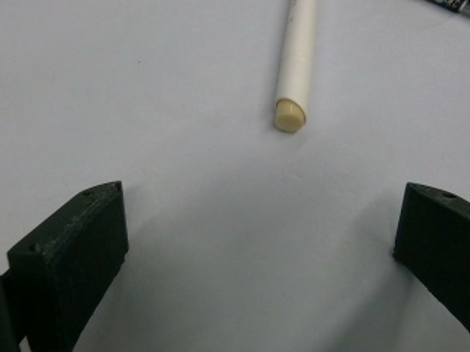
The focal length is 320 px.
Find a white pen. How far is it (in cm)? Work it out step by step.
Position in the image: (294, 66)
Opposite edges: (279, 64), (312, 67)
Size in the image = sqrt((312 - 279)**2 + (67 - 64)**2) = 33 px
Actual size ~ 1.4 cm
Depth = focal length * actual size / size in the image = 320 * 1.4 / 33 = 13.6 cm
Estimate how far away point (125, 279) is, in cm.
10.1
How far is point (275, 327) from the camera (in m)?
0.095
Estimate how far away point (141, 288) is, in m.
0.100
